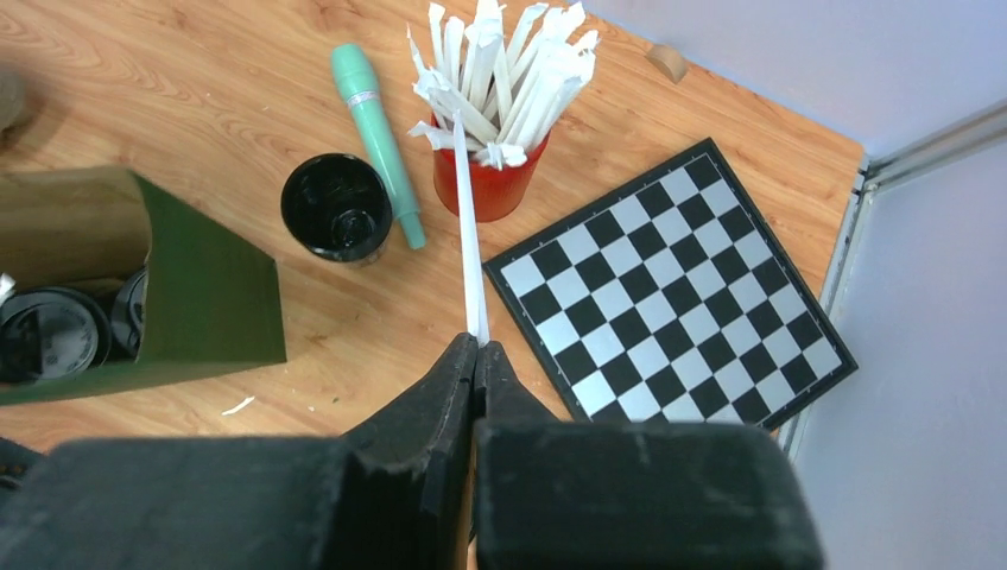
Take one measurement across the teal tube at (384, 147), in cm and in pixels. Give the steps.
Physical size ≈ 23.2 cm
Opposite edges: (341, 45), (425, 242)
Apparent size = √((425 - 341)² + (242 - 45)²) = 214 px
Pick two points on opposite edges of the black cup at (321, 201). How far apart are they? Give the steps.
Physical size ≈ 9.5 cm
Opposite edges: (283, 189), (391, 224)
Apparent size = √((391 - 283)² + (224 - 189)²) = 114 px
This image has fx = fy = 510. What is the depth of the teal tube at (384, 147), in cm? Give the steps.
Distance = focal length × physical size / apparent size = 510 × 23.2 / 214 = 55.3 cm
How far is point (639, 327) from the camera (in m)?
0.554
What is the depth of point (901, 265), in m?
0.582
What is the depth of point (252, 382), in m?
0.518
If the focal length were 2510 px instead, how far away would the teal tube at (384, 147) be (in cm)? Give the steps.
Distance = focal length × physical size / apparent size = 2510 × 23.2 / 214 = 272.1 cm
